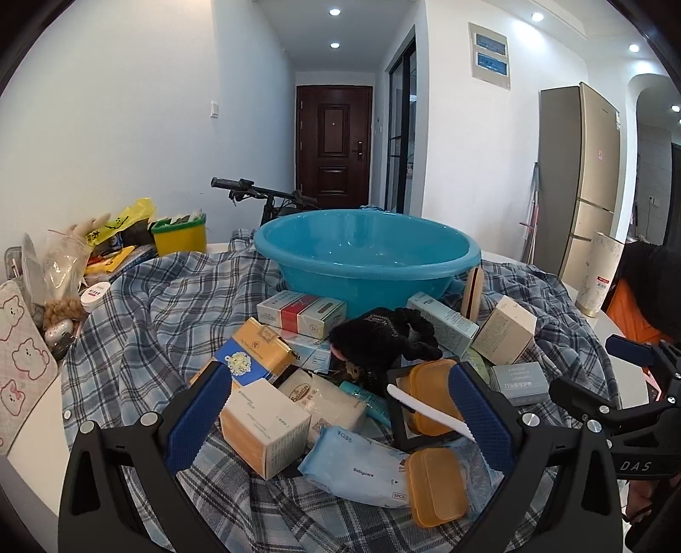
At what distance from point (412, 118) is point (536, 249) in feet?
5.34

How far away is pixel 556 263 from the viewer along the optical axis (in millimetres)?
1325

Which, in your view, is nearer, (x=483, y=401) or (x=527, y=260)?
(x=483, y=401)

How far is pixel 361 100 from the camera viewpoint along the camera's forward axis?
337.0cm

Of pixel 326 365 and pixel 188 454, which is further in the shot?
pixel 326 365

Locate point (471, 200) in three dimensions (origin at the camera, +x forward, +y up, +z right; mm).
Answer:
(1587, 602, 913)

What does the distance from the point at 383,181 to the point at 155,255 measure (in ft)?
10.43

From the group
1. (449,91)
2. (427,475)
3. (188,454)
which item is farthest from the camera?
(449,91)

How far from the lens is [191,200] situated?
1.06 meters

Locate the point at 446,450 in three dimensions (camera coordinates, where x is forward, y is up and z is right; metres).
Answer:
(0.147, -0.114, 0.075)

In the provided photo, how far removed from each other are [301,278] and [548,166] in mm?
2007

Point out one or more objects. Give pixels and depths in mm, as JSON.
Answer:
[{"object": "wipes packet", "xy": [358, 466], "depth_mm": 148}, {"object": "blue basin", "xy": [366, 255], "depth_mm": 530}, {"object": "orange-and-white box", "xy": [266, 426], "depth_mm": 143}]

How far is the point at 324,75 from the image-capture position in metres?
3.15

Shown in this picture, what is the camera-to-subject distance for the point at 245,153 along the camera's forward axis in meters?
1.69

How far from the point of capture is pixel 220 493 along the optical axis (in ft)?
0.42

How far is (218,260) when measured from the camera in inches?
20.59

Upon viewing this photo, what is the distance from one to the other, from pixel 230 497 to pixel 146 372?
0.622ft

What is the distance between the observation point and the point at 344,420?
18.8 cm
